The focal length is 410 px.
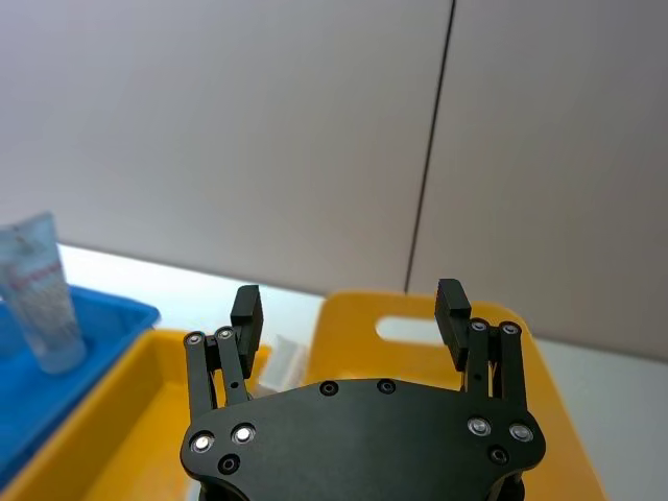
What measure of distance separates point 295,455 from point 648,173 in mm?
423

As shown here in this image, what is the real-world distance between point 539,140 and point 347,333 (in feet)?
0.85

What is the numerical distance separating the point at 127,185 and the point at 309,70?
1.007ft

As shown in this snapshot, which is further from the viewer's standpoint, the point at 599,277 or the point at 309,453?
the point at 599,277

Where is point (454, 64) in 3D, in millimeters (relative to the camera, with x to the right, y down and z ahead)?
(110, -171, 378)

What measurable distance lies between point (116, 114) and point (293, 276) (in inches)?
11.83

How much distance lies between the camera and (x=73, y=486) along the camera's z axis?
317 mm

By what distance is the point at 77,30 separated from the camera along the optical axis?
46.5 cm

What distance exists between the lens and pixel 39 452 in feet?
1.01

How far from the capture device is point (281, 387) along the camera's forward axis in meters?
0.31

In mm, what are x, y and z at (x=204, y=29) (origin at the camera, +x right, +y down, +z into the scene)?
(-137, -229, 425)

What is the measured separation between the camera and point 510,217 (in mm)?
432

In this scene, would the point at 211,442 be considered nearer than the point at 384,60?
Yes

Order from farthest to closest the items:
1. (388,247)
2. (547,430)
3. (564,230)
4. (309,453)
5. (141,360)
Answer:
1. (388,247)
2. (564,230)
3. (141,360)
4. (547,430)
5. (309,453)

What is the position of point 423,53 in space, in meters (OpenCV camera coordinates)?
(0.082, -0.182, 0.380)

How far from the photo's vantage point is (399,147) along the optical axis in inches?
16.86

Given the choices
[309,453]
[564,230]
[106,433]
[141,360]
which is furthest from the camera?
[564,230]

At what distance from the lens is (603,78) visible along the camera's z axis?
0.35 m

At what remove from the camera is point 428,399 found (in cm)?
11.4

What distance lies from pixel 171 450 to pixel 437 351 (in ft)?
0.87

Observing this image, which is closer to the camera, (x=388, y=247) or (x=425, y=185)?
(x=425, y=185)

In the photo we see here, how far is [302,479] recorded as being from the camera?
0.09 metres

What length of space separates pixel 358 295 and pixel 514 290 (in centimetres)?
20.7
